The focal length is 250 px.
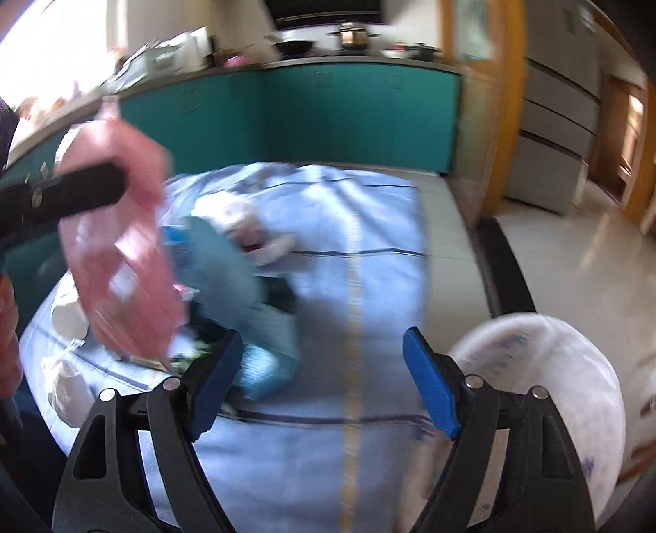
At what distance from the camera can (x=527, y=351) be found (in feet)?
0.654

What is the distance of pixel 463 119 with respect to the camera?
112.7cm

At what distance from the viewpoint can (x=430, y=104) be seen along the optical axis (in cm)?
121.6

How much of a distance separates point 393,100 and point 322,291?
1.526 meters

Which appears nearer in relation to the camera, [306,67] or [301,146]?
[306,67]

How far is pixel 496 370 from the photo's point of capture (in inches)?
8.79

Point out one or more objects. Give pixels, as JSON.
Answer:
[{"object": "white bag", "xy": [545, 369]}]

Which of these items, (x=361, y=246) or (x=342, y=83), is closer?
(x=361, y=246)

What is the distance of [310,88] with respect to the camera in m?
1.308

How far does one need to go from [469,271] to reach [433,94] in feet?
3.598

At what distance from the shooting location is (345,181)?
0.365 m

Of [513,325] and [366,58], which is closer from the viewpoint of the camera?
[513,325]

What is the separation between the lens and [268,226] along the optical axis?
11.84 inches

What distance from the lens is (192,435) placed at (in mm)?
55

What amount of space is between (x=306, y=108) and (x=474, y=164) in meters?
1.077

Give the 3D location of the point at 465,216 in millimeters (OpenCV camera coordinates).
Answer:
(739, -264, 1167)

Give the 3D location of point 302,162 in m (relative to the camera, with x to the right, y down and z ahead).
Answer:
(-0.161, -0.736, 1.691)

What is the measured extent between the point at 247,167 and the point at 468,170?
1189mm
